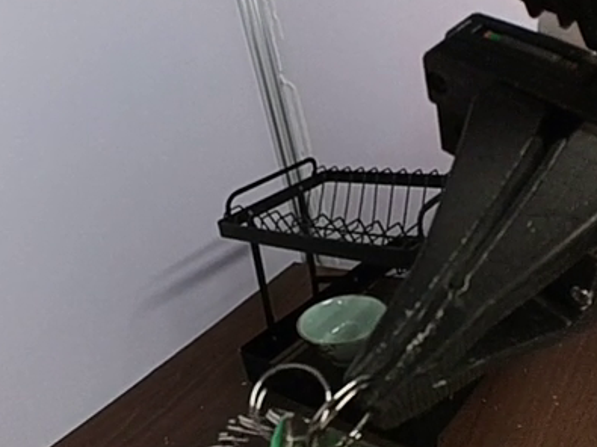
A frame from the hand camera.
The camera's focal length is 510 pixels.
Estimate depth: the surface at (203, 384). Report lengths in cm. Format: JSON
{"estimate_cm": 70.5}
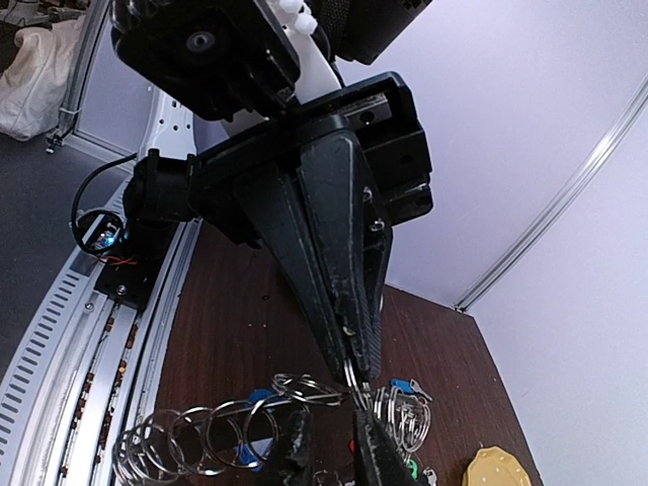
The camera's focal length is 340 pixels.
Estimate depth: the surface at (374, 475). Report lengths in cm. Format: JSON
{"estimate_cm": 6.1}
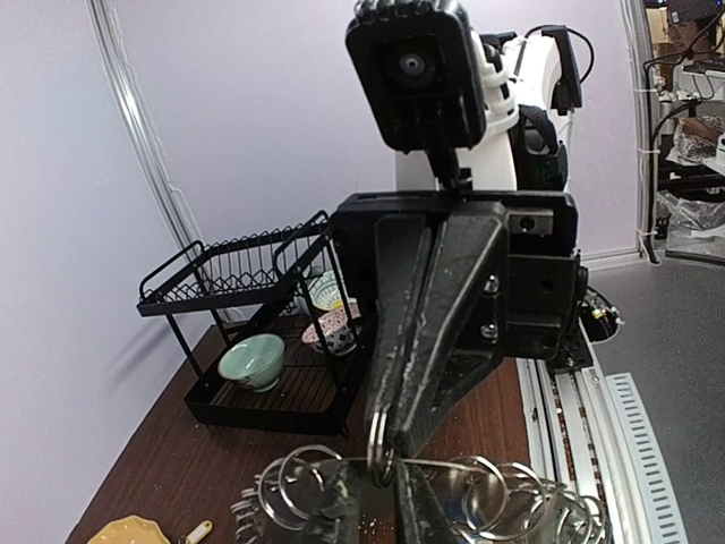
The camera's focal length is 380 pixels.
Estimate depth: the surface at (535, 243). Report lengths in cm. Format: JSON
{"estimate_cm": 14.0}
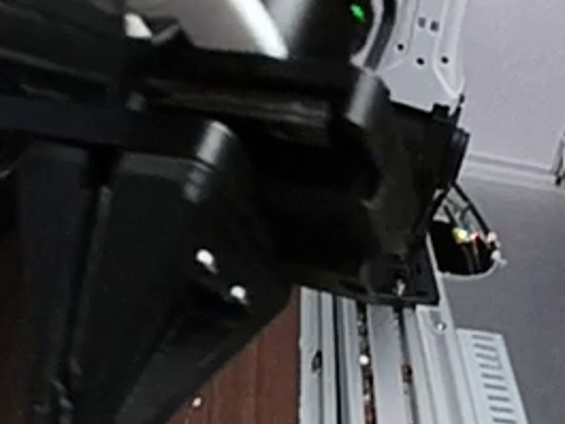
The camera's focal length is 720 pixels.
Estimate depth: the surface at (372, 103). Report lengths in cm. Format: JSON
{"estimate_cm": 13.7}
